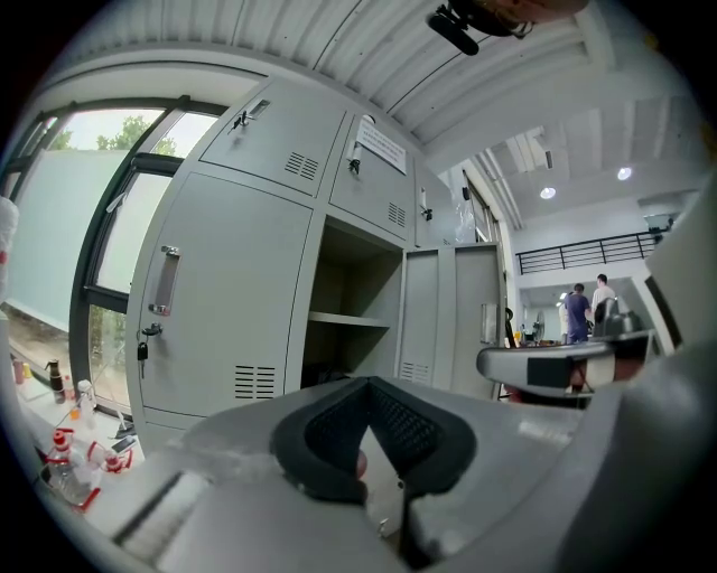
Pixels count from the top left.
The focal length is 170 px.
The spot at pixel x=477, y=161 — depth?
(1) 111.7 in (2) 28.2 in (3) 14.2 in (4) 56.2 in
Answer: 1
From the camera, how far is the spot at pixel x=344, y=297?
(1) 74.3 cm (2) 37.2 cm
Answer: 1
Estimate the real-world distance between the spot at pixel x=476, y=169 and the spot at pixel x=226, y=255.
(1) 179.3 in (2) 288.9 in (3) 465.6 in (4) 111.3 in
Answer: 1
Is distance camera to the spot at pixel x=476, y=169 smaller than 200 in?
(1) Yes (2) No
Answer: 1
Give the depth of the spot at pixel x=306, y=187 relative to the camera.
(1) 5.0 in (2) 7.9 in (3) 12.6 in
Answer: 3
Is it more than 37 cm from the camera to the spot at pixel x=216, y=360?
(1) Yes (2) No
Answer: 2
